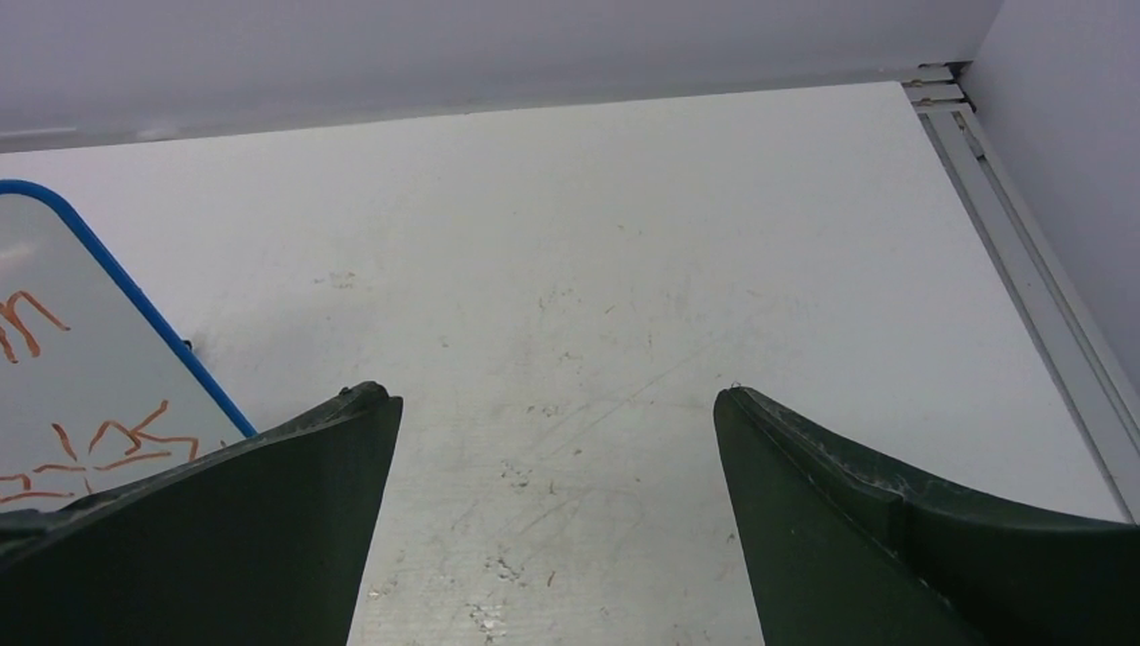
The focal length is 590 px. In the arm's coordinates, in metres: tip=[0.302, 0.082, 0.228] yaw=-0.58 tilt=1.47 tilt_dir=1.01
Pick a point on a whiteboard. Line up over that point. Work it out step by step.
Whiteboard: at (67, 323)
Where the gripper would land: (604, 574)
Error right in the image ~ -0.256 m
Error up in the image ~ 0.091 m
Image right, in the arm's axes = (cos(yaw), sin(yaw)) = (cos(-0.58), sin(-0.58)) = (0.836, -0.548)
Image up, in the arm's axes = (-sin(yaw), cos(yaw)) = (0.548, 0.836)
Move = error right * image right + error up * image up = -0.256 * (0.836, -0.548) + 0.091 * (0.548, 0.836) = (-0.164, 0.216) m
Goal = tip + move = (0.302, 0.082) + (-0.164, 0.216) = (0.138, 0.298) m
Length of the move = sqrt((-0.164)**2 + 0.216**2) = 0.271 m
Lined up already (within 0.02 m)? 0.271 >= 0.02, so no
